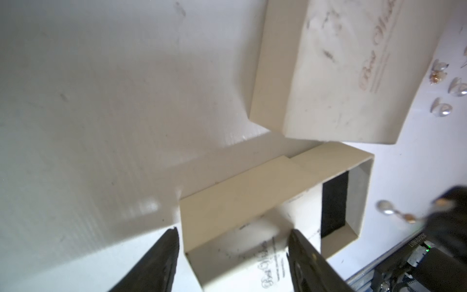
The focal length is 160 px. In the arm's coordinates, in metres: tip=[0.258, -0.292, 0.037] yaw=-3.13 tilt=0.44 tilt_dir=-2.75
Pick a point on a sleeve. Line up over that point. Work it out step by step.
Sleeve: at (240, 192)
Spot straight below the gripper: (232, 237)
Error right in the picture ≈ 0.006 m
Error up in the picture ≈ 0.024 m
Picture right, in the arm's axes = (cos(yaw), sin(yaw)) = (cos(-3.13), sin(-3.13)) = (-1.000, -0.012)
Picture up, in the arm's axes = (-sin(yaw), cos(yaw)) = (0.012, -1.000)
Move = error right × picture right + error up × picture up = 0.006 × (-1.000, -0.012) + 0.024 × (0.012, -1.000) = (-0.006, -0.024) m
Target = tip + move = (0.258, -0.292) + (-0.006, -0.024) = (0.252, -0.316) m
Length of the move = √((-0.006)² + (-0.024)²) = 0.025 m
Lined up before the move (within 0.02 m)? 0.025 ≥ 0.02, so no
